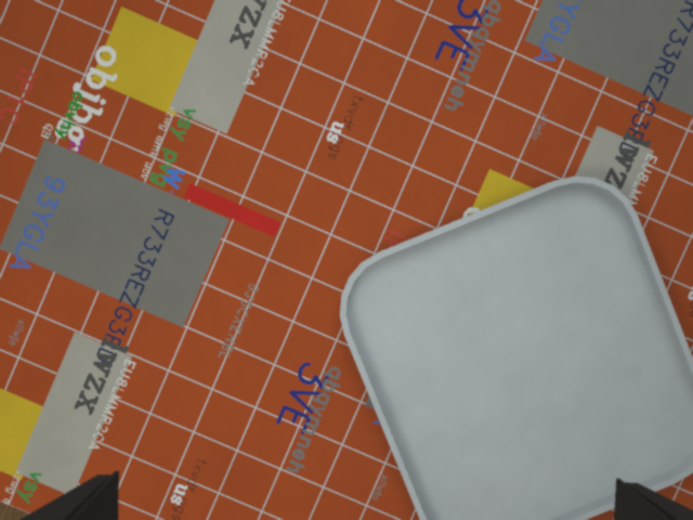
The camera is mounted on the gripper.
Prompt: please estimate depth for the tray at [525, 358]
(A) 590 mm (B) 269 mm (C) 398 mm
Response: (C) 398 mm

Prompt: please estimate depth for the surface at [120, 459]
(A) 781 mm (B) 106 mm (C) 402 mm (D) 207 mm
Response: (C) 402 mm

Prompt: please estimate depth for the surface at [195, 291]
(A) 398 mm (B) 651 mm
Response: (A) 398 mm

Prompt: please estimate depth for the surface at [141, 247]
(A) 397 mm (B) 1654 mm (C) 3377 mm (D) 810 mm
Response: (A) 397 mm

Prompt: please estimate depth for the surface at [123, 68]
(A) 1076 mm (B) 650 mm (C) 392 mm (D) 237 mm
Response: (C) 392 mm

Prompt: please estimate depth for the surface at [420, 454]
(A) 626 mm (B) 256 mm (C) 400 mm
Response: (C) 400 mm

